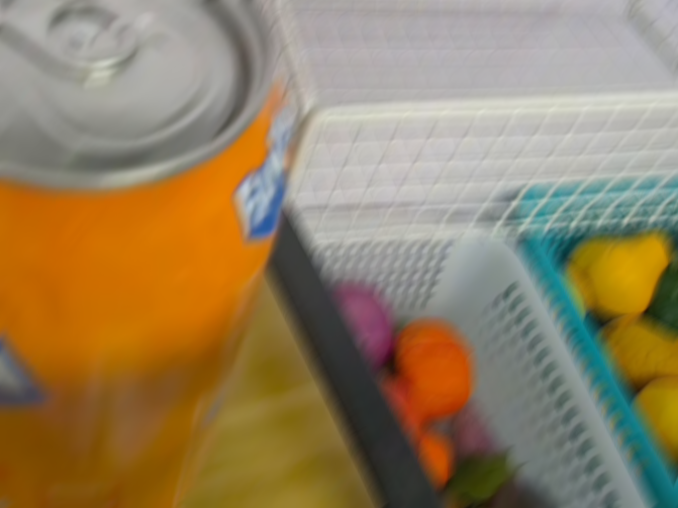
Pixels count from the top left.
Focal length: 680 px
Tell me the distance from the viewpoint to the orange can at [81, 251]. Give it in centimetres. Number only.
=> 7.9
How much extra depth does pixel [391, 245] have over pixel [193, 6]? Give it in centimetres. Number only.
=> 48.0
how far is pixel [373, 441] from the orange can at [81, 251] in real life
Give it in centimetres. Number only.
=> 10.5
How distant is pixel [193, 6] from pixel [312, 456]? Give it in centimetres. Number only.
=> 12.4
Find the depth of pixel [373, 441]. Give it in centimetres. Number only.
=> 16.9
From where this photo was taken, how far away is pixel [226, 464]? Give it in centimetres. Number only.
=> 18.1
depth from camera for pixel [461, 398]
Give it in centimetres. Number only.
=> 56.1
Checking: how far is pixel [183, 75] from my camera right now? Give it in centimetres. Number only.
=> 8.7
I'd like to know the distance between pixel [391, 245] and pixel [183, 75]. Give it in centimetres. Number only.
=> 49.3
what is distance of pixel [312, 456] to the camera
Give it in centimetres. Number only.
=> 18.8
